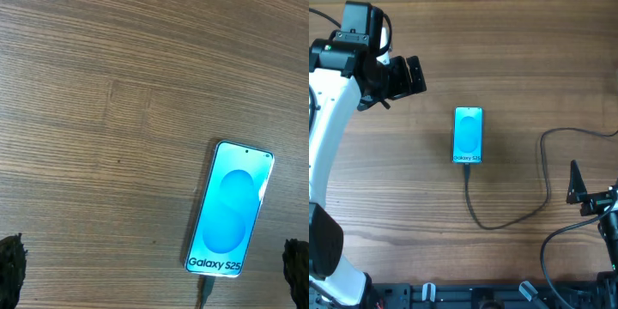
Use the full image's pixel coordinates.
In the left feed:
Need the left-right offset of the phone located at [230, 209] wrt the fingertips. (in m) From here, 0.076 meters right.
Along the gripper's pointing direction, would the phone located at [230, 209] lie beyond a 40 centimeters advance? no
